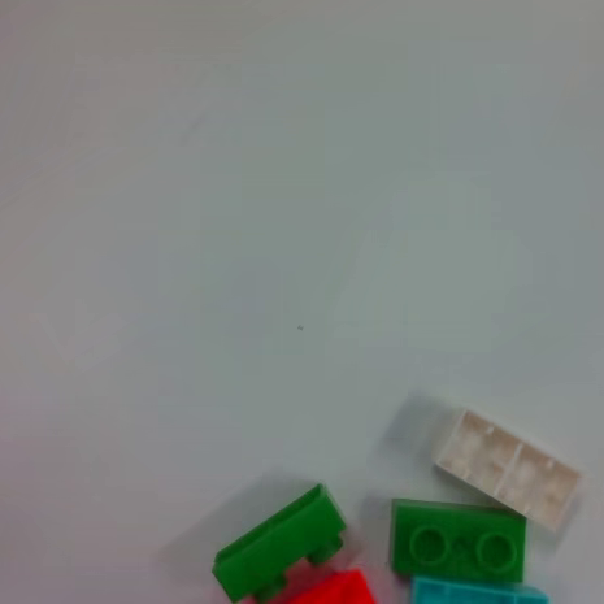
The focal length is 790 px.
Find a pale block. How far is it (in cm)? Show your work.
Location: (509, 465)
Endpoints: (449, 435), (569, 503)
Apparent size = √((569 − 449)² + (503 − 435)²) = 138 px
Physical size ≈ 3.2 cm
Distance from the camera = focal length × physical size ÷ apparent size = 790 × 3.2 ÷ 138 = 18.3 cm
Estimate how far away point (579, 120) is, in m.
0.207
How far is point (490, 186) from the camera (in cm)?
20.5
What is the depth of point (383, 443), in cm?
19.9
